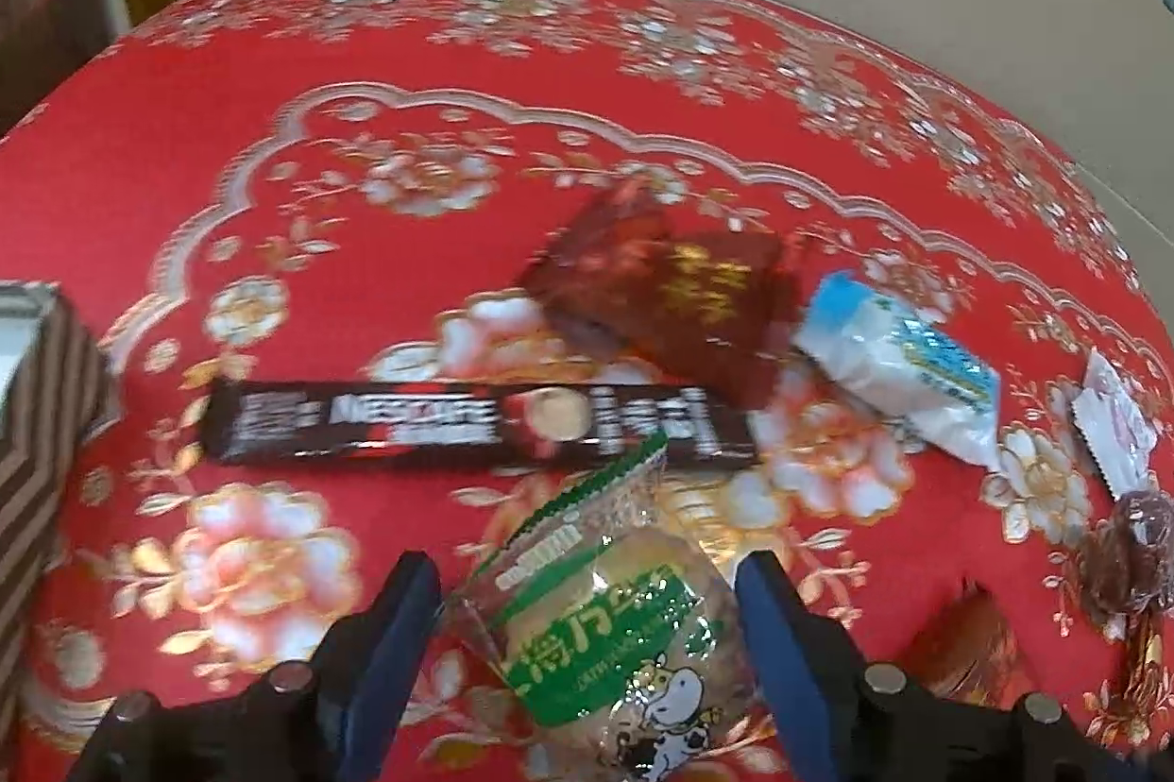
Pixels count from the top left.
To fit around the Nescafe stick at 480,422, the fingers should spread two centimetres.
In camera coordinates, the Nescafe stick at 480,422 has a depth of fourteen centimetres.
Comparing the green-labelled bun packet at 621,639 with the bench at 120,214, the nearer to the camera is the green-labelled bun packet.
